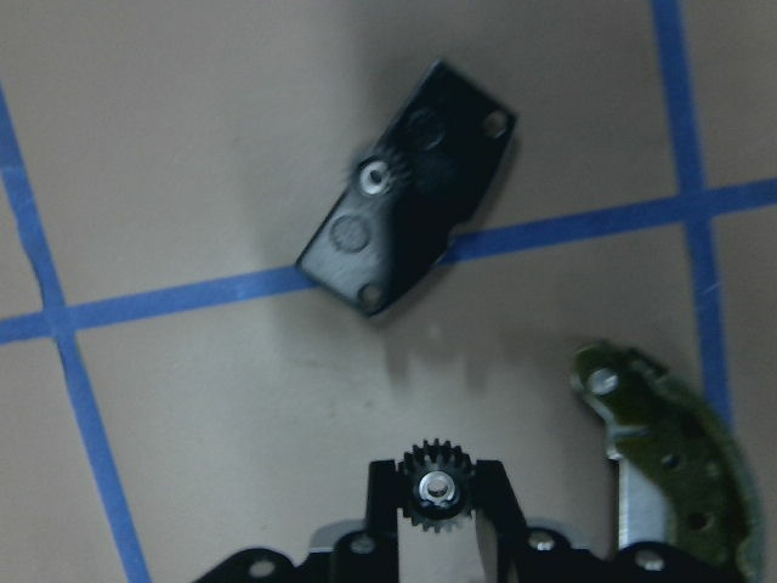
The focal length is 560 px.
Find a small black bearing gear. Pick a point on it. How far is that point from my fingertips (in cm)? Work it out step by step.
Where the fingertips would meet: pixel (435, 495), depth ≈ 16.0 cm
Small black bearing gear: pixel (438, 470), depth ≈ 14.6 cm
Ahead = object depth - fingertip depth = 14.6 - 16.0 = -1.4 cm
Right of the fingertips ≈ 0.0 cm
Down from the fingertips ≈ -1.2 cm
Distance = sqrt(ahead^2 + right^2 + down^2) = sqrt((-1.4)^2 + 0.0^2 + (-1.2)^2) = 1.8 cm
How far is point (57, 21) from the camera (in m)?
0.193
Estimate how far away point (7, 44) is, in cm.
19.5
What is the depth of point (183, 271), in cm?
20.9
